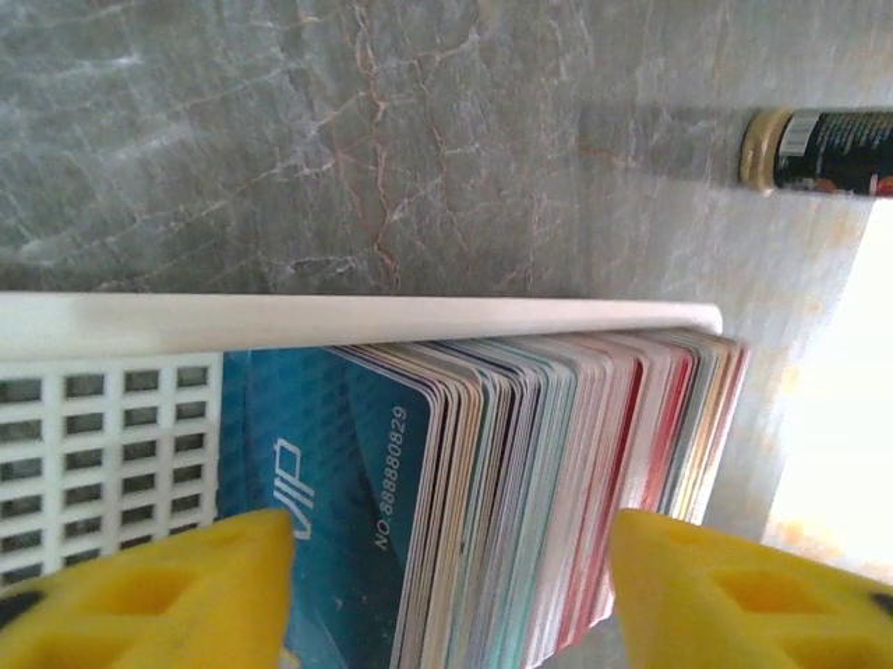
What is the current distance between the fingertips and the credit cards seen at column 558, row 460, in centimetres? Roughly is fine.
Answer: 3cm
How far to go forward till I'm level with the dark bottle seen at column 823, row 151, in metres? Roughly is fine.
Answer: 0.17m
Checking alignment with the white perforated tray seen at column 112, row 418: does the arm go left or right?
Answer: left
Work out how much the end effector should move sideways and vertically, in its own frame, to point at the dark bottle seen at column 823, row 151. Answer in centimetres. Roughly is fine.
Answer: right: 16cm, up: 4cm
